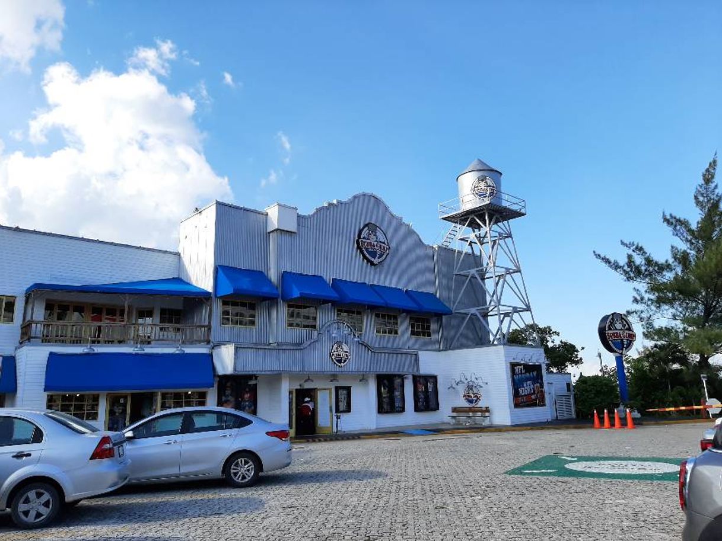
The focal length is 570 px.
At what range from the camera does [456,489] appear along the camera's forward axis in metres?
9.32

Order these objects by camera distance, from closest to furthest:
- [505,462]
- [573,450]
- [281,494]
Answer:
[281,494] < [505,462] < [573,450]

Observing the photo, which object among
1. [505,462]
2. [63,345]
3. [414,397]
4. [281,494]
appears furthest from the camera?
[414,397]

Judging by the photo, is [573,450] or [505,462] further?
[573,450]

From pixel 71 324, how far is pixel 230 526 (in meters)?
16.2

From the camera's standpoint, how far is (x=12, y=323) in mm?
21649

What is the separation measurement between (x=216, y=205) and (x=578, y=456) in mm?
17814

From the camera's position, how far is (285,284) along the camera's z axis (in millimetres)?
25764

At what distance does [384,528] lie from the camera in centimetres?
679

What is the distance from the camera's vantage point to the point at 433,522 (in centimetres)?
703

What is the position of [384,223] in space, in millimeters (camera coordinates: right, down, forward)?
(1314, -2595, 31485)

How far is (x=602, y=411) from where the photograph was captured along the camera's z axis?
2941 centimetres

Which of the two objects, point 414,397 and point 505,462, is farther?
point 414,397

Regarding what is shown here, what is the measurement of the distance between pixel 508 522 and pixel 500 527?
22 cm

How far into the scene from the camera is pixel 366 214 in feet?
101

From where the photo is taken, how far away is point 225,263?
81.0 ft

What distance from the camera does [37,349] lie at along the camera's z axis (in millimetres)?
20072

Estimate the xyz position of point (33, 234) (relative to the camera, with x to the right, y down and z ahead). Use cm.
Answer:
(-1306, -142, 2266)

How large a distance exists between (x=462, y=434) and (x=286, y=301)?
9708 millimetres

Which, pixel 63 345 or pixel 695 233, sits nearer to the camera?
pixel 63 345

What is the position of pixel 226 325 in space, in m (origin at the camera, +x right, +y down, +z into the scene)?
(-5.74, 2.34, 24.33)

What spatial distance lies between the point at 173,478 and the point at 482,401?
21.8m

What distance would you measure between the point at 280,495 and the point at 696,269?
103 ft
